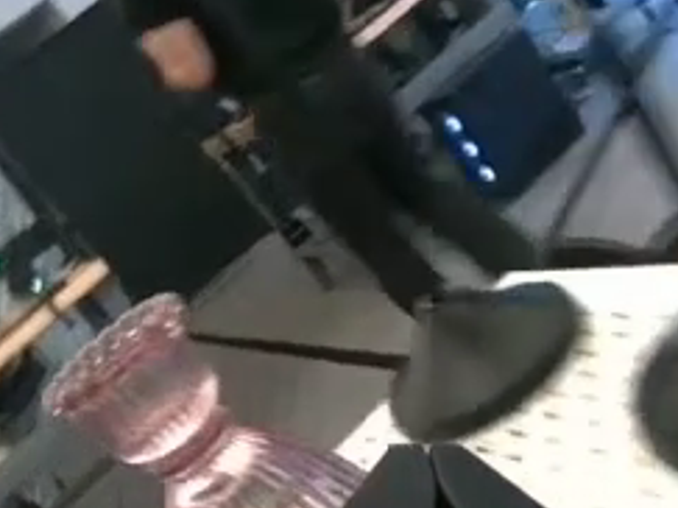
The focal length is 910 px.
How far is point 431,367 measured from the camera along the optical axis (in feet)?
0.906

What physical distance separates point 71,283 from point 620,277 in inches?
119.29

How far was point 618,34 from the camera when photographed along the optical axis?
167.82 inches

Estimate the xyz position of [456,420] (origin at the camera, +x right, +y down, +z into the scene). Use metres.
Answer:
(0.034, 0.049, 0.261)

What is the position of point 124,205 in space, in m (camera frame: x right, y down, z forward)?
(-0.937, -0.206, 4.001)

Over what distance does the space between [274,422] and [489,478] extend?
336.5 cm

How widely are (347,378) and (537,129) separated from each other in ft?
4.463

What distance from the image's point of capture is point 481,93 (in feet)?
12.290

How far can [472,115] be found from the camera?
374.1 cm

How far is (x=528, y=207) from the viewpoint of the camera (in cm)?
360.1

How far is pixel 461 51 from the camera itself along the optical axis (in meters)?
3.925

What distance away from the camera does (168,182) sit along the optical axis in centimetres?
408.7

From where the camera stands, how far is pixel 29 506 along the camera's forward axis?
282.6 cm

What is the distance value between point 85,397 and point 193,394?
0.079 ft

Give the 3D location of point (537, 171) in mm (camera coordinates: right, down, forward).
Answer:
(831, -337, 3825)

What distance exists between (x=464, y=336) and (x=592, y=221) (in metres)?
2.958

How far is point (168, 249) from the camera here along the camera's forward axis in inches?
158.78

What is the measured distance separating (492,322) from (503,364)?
0.63 inches
